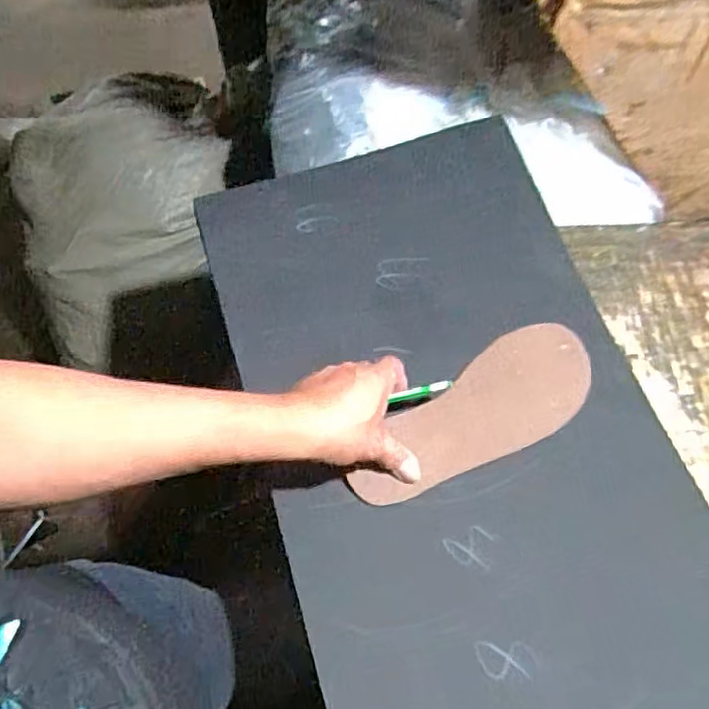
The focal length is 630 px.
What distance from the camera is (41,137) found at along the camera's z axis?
3.555 ft

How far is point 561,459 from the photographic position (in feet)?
1.810

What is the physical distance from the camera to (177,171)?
3.483ft

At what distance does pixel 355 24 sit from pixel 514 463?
532 millimetres

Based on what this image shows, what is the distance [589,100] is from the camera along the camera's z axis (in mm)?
624

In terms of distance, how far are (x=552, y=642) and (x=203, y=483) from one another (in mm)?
299

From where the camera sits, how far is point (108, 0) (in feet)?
6.909

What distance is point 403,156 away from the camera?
0.690 metres

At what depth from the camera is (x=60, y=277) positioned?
43.64 inches

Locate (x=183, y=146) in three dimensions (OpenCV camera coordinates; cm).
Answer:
(-28.8, -35.0, 106.5)

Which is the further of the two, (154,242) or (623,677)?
(154,242)

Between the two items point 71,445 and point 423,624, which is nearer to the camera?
point 71,445

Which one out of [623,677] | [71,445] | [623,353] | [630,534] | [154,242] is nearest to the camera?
[71,445]

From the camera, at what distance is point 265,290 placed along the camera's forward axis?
646mm

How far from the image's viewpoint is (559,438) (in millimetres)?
560

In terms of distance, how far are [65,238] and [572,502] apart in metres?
0.988

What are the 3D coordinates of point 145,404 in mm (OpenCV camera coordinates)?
(-136, 33, 411)

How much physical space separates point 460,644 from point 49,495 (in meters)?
0.315

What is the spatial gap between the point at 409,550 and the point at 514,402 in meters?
0.160

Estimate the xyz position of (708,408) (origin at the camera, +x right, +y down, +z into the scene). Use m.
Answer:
(0.333, 0.051, 0.599)

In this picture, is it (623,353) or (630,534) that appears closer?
(630,534)

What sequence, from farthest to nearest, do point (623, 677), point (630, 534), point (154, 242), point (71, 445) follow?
point (154, 242), point (630, 534), point (623, 677), point (71, 445)

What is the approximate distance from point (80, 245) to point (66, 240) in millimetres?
50
